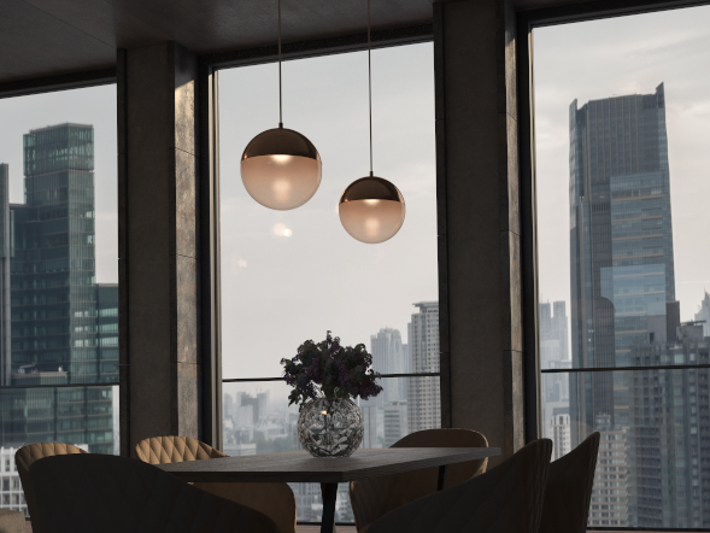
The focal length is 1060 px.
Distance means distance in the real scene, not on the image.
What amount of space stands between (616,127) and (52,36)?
3127 mm

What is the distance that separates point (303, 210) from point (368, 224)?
240 centimetres

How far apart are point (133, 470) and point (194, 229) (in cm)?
400

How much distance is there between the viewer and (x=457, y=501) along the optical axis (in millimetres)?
2586

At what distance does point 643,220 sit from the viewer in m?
5.35

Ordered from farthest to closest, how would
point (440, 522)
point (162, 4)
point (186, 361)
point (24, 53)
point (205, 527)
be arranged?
1. point (24, 53)
2. point (186, 361)
3. point (162, 4)
4. point (440, 522)
5. point (205, 527)

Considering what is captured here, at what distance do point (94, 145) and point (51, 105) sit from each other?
418mm

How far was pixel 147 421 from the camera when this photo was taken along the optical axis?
605 centimetres

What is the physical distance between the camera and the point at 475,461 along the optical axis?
4.33 m

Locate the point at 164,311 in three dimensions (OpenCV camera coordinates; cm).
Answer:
(-106, 26, 609)

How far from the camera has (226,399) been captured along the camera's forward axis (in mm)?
6174

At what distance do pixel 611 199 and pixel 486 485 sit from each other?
3.14m

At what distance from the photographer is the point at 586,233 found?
215 inches

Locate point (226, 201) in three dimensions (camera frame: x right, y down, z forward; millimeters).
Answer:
(-739, -365, 6321)

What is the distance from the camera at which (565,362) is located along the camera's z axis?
5.42 m

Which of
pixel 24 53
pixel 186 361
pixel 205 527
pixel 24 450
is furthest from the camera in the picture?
pixel 24 53

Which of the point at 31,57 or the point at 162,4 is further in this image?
the point at 31,57

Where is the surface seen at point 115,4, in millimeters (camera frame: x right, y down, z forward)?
(-1207, -1320, 5703)

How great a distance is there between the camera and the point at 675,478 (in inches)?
202

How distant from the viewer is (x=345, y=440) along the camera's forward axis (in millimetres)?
3332

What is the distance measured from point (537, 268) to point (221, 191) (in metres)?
1.95

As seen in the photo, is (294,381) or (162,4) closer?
(294,381)
